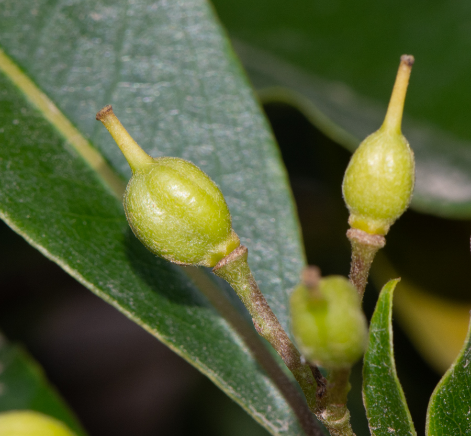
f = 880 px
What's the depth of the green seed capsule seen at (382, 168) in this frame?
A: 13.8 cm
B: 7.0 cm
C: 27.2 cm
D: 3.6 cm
B: 7.0 cm
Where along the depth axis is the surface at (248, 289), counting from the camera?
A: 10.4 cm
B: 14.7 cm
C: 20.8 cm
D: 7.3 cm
D: 7.3 cm
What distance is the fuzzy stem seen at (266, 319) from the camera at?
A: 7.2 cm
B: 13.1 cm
A: 7.2 cm
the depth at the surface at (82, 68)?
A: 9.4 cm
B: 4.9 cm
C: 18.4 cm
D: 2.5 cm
A: 9.4 cm
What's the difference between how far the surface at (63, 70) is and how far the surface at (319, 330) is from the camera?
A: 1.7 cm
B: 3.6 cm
B: 3.6 cm
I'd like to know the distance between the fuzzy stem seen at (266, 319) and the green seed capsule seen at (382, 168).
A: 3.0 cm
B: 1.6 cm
B: 1.6 cm
